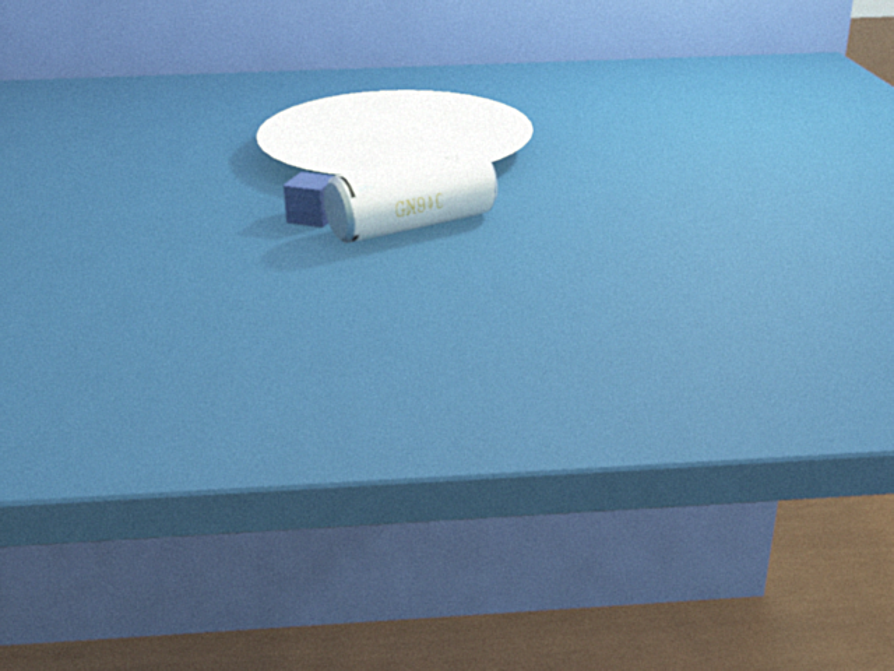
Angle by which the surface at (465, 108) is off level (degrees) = 21
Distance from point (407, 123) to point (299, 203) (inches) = 11
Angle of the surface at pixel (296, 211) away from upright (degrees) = 0
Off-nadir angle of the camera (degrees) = 62
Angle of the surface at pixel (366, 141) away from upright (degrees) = 90
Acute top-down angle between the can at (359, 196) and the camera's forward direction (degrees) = 62
